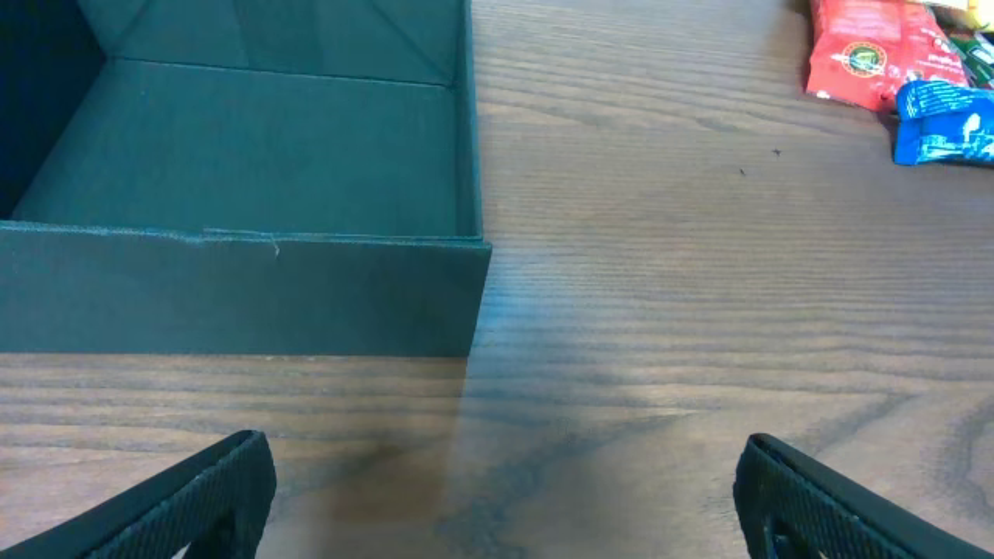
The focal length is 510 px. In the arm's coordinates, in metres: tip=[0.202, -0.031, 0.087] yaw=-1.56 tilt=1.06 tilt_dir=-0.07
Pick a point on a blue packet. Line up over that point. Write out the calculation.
Blue packet: at (948, 111)
Where the gripper would land: (454, 534)
Gap right in the picture ≈ 0.299 m
Gap up in the picture ≈ 0.250 m
Picture right, in the arm's axes = (cos(yaw), sin(yaw)) = (cos(-1.56), sin(-1.56)) = (0.011, -1.000)
Picture up, in the arm's axes = (-sin(yaw), cos(yaw)) = (1.000, 0.011)
Move = gap right · picture right + gap up · picture up = 0.299 · (0.011, -1.000) + 0.250 · (1.000, 0.011) = (0.253, -0.296) m
Target = tip + move = (0.202, -0.031) + (0.253, -0.296) = (0.455, -0.327) m
Length of the move = √(0.253² + (-0.296)²) = 0.389 m
Lined up already (within 0.02 m)? 0.389 ≥ 0.02, so no
